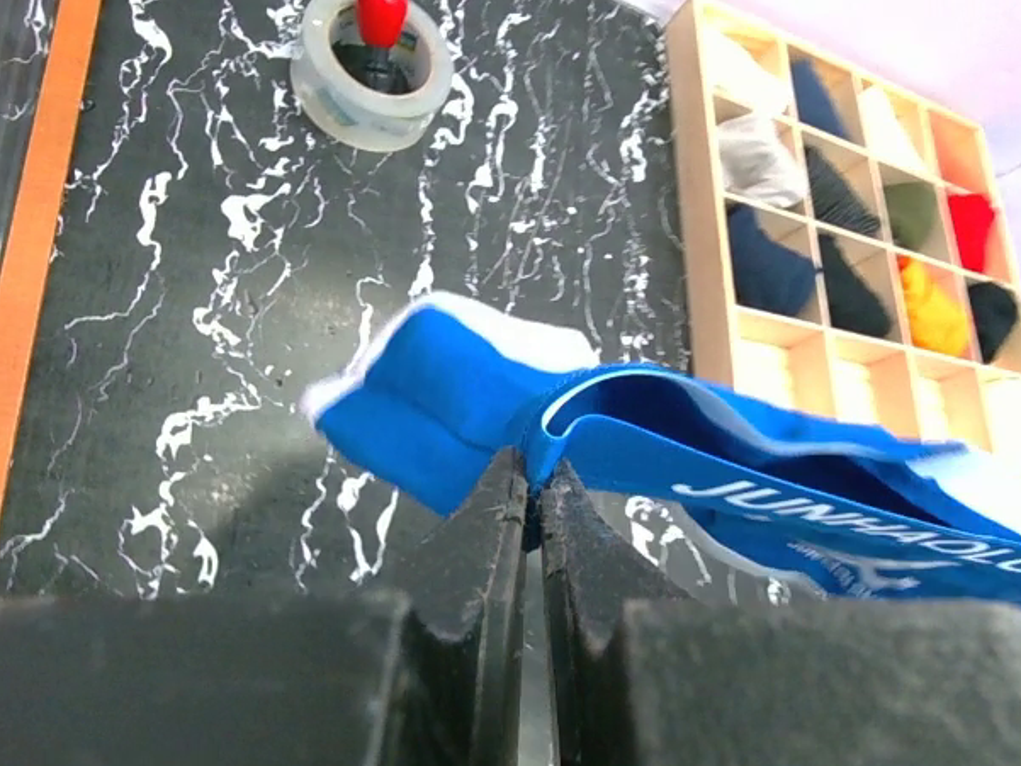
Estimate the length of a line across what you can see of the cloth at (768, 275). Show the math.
Actual size ~ 8.9 cm
Edge pixels: (729, 241), (803, 306)
Apparent size = sqrt((803 - 729)**2 + (306 - 241)**2) = 98 px
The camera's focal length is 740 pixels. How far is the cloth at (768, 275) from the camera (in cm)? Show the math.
Depth = focal length * actual size / apparent size = 740 * 8.9 / 98 = 67.2 cm
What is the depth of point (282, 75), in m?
0.52
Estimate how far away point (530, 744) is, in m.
0.47
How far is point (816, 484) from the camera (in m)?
0.19
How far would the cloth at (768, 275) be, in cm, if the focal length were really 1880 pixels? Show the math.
Depth = focal length * actual size / apparent size = 1880 * 8.9 / 98 = 170.7 cm
